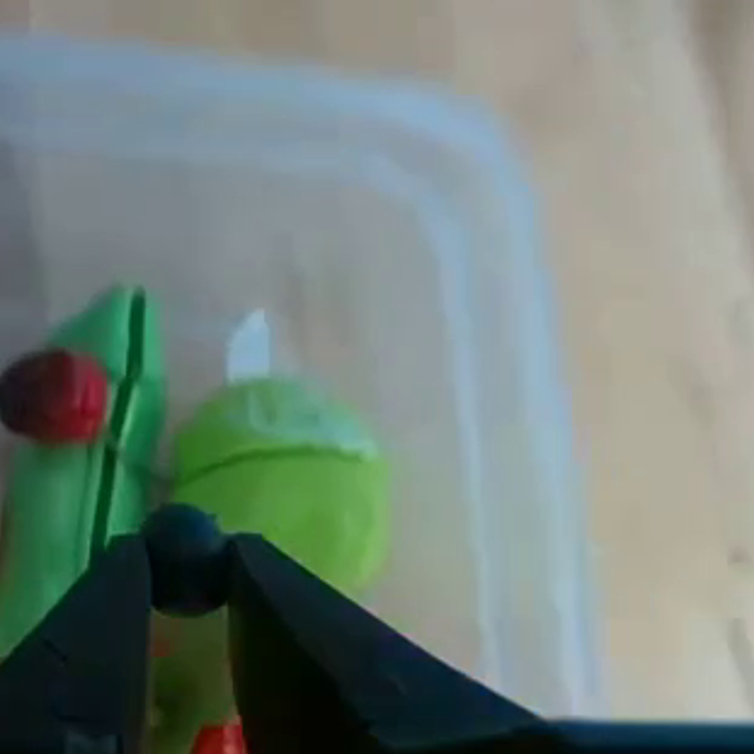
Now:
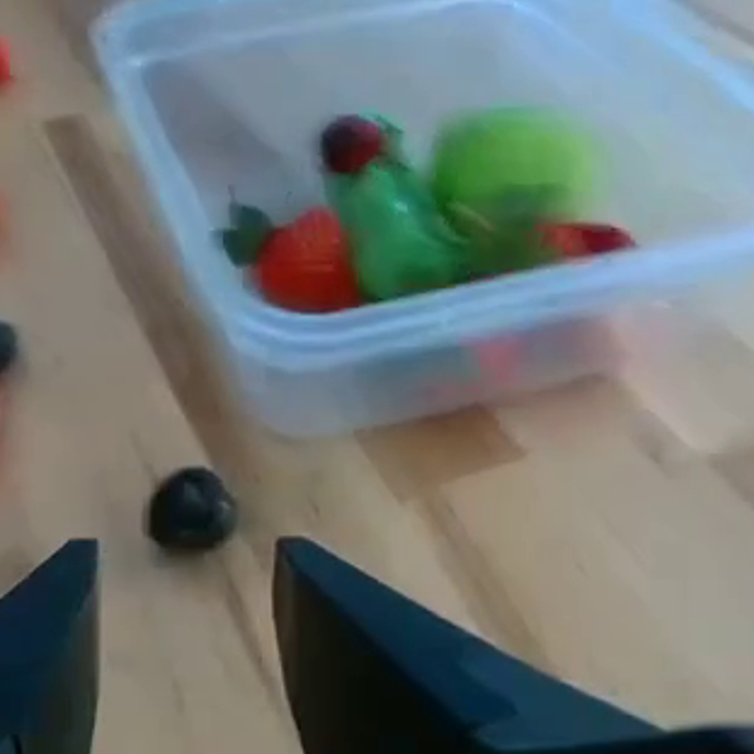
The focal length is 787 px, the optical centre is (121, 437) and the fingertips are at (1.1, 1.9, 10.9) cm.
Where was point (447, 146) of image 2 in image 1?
[184, 422]
